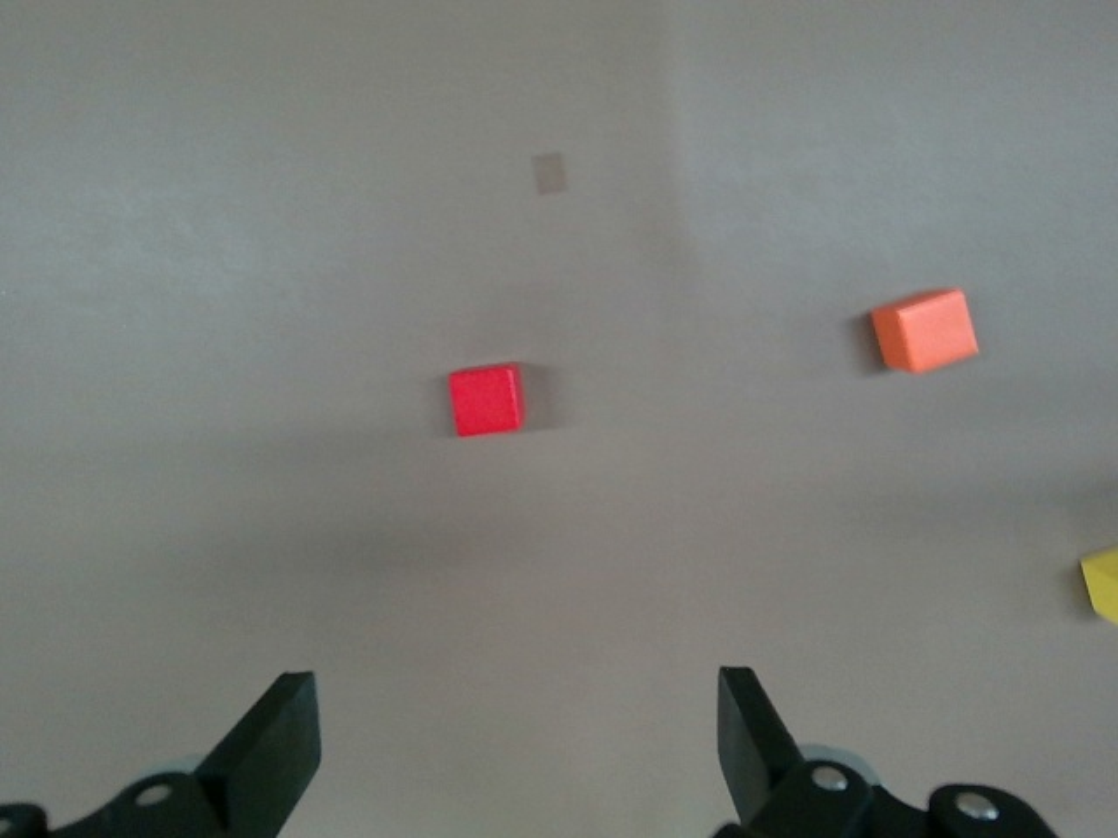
the red block at pixel (x=486, y=393) width across - 52 millimeters
depth to the red block at pixel (x=486, y=393) - 510 millimeters
